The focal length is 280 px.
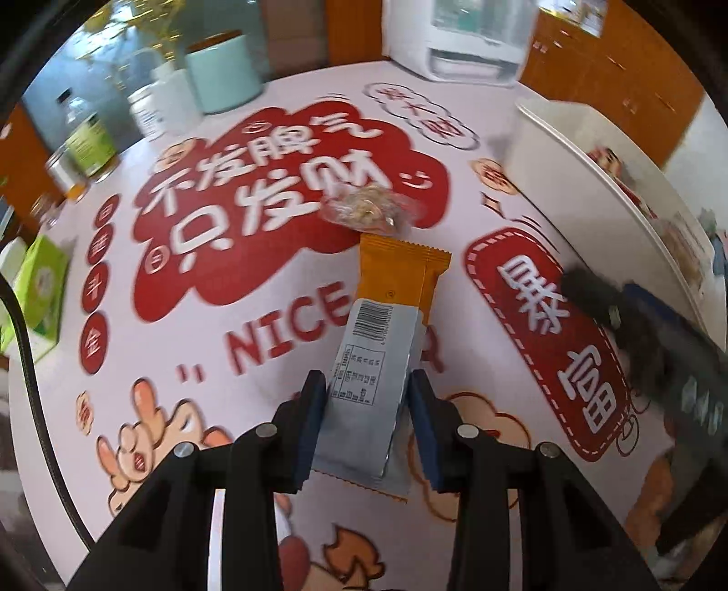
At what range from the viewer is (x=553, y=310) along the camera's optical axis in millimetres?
186

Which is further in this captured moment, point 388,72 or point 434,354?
point 388,72

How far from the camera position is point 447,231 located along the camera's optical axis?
0.21 metres

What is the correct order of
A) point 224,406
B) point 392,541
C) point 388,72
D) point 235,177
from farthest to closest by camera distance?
point 388,72, point 235,177, point 224,406, point 392,541

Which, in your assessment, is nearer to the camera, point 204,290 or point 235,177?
point 204,290

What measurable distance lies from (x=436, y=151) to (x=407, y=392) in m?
0.26

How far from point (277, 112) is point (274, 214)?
215 mm

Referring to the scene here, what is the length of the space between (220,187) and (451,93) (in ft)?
1.26

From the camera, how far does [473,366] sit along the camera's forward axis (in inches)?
6.68

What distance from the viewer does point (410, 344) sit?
115 mm

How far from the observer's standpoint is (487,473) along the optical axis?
55 mm

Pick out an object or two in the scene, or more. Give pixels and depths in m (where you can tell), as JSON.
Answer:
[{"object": "clear-wrapped nut snack", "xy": [368, 210]}, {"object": "orange-and-silver snack bar", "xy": [386, 328], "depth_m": 0.121}, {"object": "tabletop", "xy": [282, 387], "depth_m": 0.164}]

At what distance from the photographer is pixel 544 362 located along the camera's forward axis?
0.554 feet

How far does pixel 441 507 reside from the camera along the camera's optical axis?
13.3cm

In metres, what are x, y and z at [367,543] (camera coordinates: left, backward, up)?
(-0.004, -0.123, -0.141)

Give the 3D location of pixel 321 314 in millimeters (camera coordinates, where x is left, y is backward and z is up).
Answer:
(26, -184, -4)

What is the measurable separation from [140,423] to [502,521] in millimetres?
227

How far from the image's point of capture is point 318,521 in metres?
0.13
